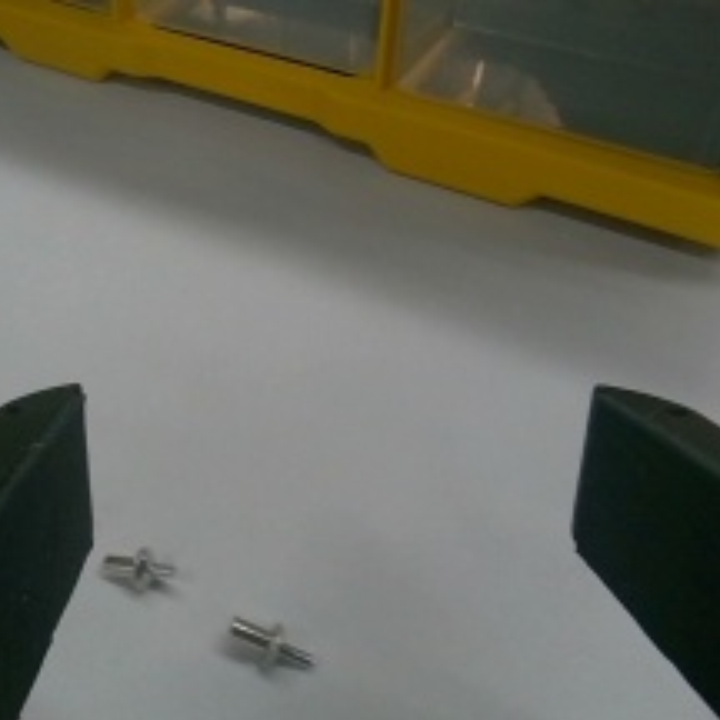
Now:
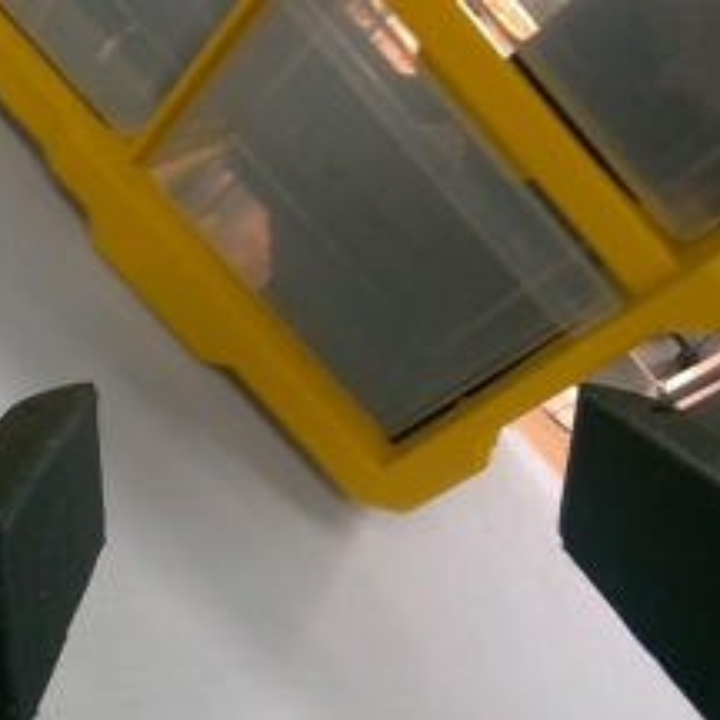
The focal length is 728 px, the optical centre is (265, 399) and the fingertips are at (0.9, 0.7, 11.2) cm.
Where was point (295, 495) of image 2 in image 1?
[654, 271]
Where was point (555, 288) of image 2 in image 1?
out of view
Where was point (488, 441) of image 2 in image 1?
out of view
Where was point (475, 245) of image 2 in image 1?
out of view
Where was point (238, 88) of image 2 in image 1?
out of view
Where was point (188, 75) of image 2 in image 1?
[385, 3]
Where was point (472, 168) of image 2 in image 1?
out of view
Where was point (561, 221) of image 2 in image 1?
out of view
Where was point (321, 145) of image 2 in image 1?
out of view
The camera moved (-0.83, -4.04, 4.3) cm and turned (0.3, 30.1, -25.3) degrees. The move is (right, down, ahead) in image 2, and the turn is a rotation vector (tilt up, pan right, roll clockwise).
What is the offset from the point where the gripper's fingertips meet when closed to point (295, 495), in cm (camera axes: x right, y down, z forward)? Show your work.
In image 1: (654, 271)
Lens distortion: small
Without the rotation = (654, 271) rotated by (-0.3, -30.1, 25.3) degrees = (264, 369)
Shift in y = 369 − 495 = -126 px
Pixels from centre = 369 − 399 = -30 px
Depth = (focal length × move down − pixels from centre × move ahead) / shift = (728 × (-4.04) − (-30) × 4.3) / (-126) = (-2941.12 − (-129)) / (-126) = -2812.12 / (-126) = 22.3 cm
Right of the camera = (x − centre x) × depth / focal length = (295 − 265) × 22.3 / 728 = 0.9 cm
Down from the camera = (y − centre y) × depth / focal length = (495 − 399) × 22.3 / 728 = 2.9 cm
From the fingertips = (right, down, depth) − fingertips = (0.9, 2.9, 22.3) − (0.9, 0.7, 11.2) = (0.0, 2.2, 11.1) cm
Between the fingers? no
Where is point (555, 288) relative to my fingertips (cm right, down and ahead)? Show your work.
In image 1: out of view, so can't triangulate
Depth by eye ≈ 17.9 cm
Right of the camera = (x − centre x) × depth / focal length = (555 − 265) × 17.9 / 728 = 7.1 cm
Down from the camera = (y − centre y) × depth / focal length = (288 − 399) × 17.9 / 728 = -2.7 cm
From the fingertips = (right, down, depth) − fingertips = (7.1, -2.7, 17.9) − (0.9, 0.7, 11.2) = (6.2, -3.4, 6.7) cm
Between the fingers? no
